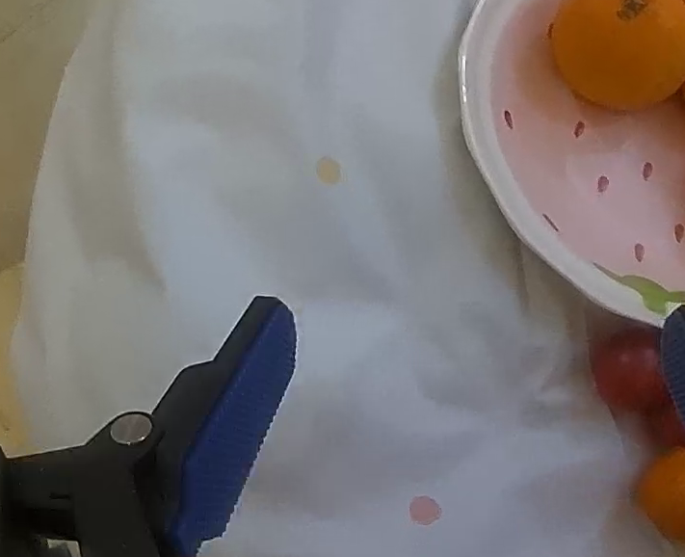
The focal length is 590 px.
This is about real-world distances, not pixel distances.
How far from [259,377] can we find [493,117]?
0.156 metres

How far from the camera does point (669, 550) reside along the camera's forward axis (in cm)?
18.9

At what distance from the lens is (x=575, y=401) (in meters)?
0.210

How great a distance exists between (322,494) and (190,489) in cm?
12.7

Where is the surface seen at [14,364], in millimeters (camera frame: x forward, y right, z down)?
(250, -156, 47)

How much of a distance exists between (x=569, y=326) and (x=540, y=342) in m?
0.013

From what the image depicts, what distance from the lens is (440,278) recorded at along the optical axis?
0.215m

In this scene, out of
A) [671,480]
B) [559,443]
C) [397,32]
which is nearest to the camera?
[671,480]

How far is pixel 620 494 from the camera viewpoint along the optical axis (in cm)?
19.9

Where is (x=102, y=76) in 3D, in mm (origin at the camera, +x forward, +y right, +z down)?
(241, -112, -83)

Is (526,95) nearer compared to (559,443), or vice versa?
(559,443)

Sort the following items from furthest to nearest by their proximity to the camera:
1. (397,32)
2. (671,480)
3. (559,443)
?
(397,32), (559,443), (671,480)

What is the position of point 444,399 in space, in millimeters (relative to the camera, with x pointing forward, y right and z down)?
(209, 35, 44)

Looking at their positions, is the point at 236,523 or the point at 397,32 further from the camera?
the point at 397,32

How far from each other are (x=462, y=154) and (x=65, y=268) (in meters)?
0.174

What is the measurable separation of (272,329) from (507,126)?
15.4 centimetres

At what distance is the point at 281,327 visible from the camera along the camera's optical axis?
0.401ft

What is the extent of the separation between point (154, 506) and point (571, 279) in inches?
6.37

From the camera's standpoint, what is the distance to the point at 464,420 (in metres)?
0.208

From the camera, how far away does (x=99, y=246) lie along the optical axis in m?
0.225

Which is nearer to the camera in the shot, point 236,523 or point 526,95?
point 236,523

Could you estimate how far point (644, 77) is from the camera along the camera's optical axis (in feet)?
0.673

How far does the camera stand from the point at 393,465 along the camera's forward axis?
202mm
